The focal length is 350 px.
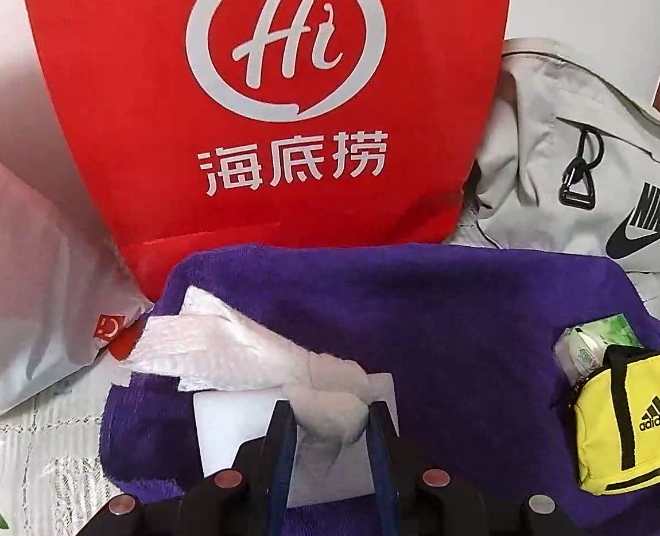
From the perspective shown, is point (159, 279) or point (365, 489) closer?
point (365, 489)

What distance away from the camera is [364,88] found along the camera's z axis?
0.15 m

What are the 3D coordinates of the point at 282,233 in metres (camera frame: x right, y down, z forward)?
(-0.028, -0.020, 0.206)

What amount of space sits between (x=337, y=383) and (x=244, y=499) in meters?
0.07

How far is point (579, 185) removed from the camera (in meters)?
0.21

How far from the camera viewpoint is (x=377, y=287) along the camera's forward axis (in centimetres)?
21.2

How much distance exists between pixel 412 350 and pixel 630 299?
0.19 meters

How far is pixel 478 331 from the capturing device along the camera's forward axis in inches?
8.10

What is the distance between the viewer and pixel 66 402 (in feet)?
0.54

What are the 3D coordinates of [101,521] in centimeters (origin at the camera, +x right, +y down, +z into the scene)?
(-4.8, 5.0, 4.7)

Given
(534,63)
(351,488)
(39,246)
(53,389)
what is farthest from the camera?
(534,63)

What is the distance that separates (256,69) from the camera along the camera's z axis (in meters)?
0.14

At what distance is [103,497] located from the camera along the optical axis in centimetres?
13.0

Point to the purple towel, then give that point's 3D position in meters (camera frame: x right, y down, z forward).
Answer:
(450, 336), at (0.074, 0.040, 0.203)

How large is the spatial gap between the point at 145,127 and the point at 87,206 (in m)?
0.08

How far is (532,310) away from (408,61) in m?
0.18

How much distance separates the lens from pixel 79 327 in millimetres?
175
